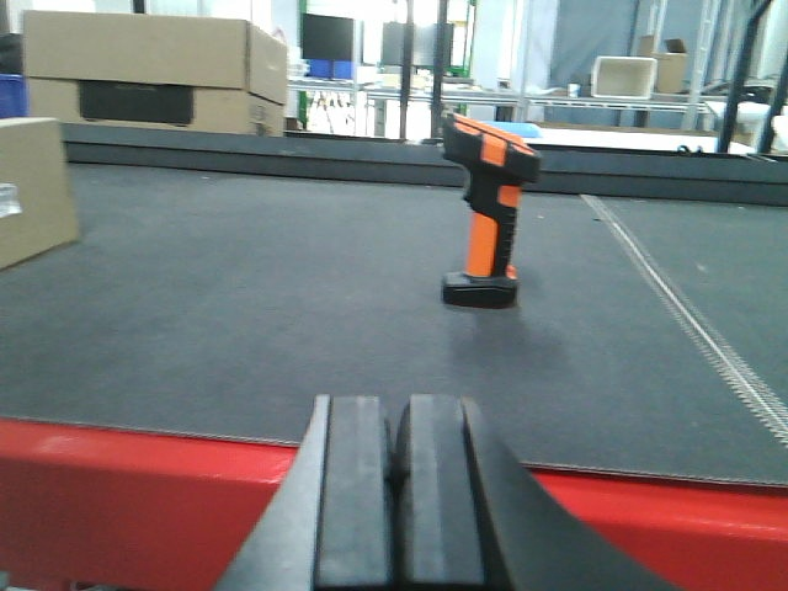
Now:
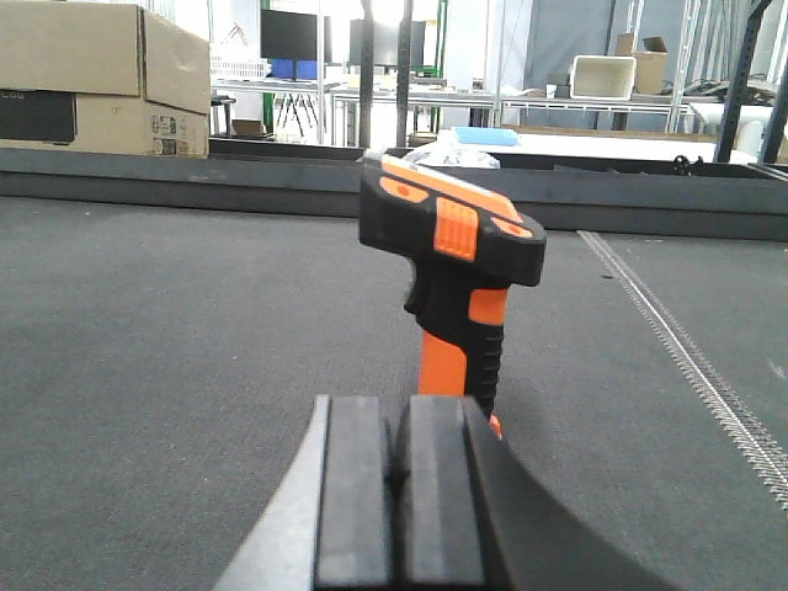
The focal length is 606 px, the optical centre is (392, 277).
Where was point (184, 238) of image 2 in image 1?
[286, 201]
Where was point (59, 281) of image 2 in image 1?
[208, 226]
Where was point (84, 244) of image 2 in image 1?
[211, 203]
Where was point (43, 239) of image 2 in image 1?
[178, 200]
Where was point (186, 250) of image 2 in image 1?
[292, 209]
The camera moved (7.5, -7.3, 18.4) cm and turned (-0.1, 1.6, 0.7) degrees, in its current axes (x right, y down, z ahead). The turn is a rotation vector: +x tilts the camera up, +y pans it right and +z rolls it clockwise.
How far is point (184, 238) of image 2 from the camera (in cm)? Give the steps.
In image 1: (286, 201)
Lens distortion: small
With the camera's turn undone = (286, 201) rotated by (0.1, -1.6, -0.7) degrees = (268, 201)
Parallax in x = 268 − 184 = 84 px
Pixels from centre = 268 − 392 = -124 px
Depth = (focal length × move right − pixels from centre × move ahead) ÷ parallax = (606 × 7.5 − (-124) × 18.4) ÷ 84 = (4545 − (-2281.6)) ÷ 84 = 6826.6 ÷ 84 = 81.3 cm
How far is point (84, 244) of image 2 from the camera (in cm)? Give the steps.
In image 1: (211, 203)
Lens distortion: small
With the camera's turn undone = (211, 203) rotated by (0.1, -1.6, -0.7) degrees = (191, 204)
Parallax in x = 191 − 84 = 107 px
Pixels from centre = 191 − 392 = -201 px
Depth = (focal length × move right − pixels from centre × move ahead) ÷ parallax = (606 × 7.5 − (-201) × 18.4) ÷ 107 = (4545 − (-3698.4)) ÷ 107 = 8243.4 ÷ 107 = 77.0 cm
